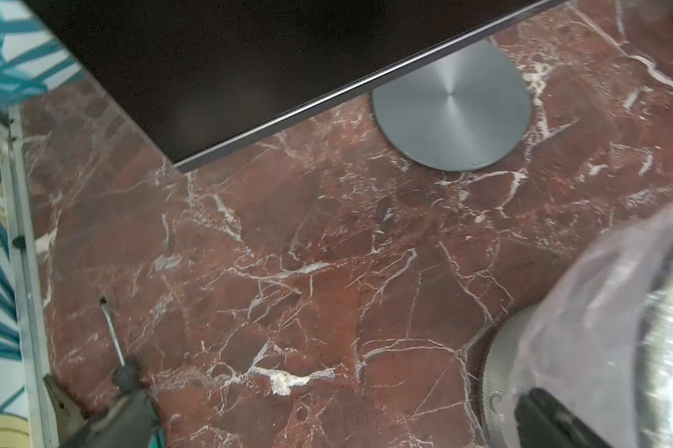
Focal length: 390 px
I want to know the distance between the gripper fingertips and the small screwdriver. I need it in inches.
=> Around 14.7in to the small screwdriver.
